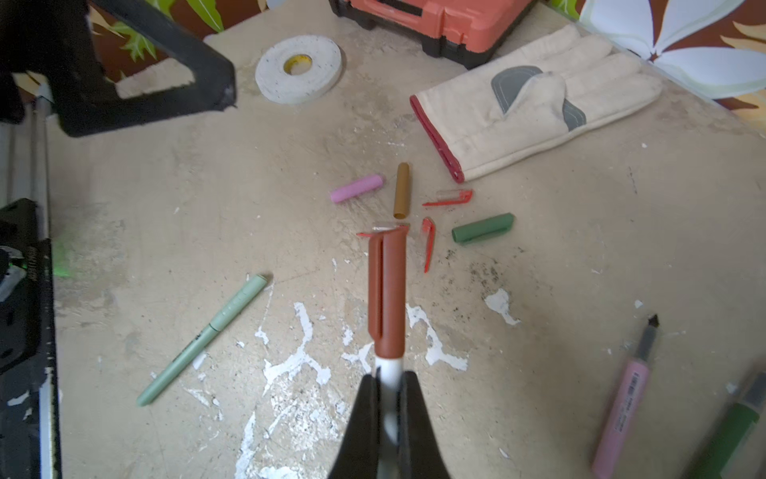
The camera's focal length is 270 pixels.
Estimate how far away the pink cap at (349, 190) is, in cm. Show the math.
Actual size ≈ 5.8 cm
Edges: (330, 198), (382, 178)
Size in pixels = sqrt((382 - 330)^2 + (198 - 178)^2) = 56 px
Distance from the camera = focal length * actual size / size in pixels = 270 * 5.8 / 56 = 28.0 cm
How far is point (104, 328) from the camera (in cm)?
26.5
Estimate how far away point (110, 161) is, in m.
0.353
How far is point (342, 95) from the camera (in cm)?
35.5
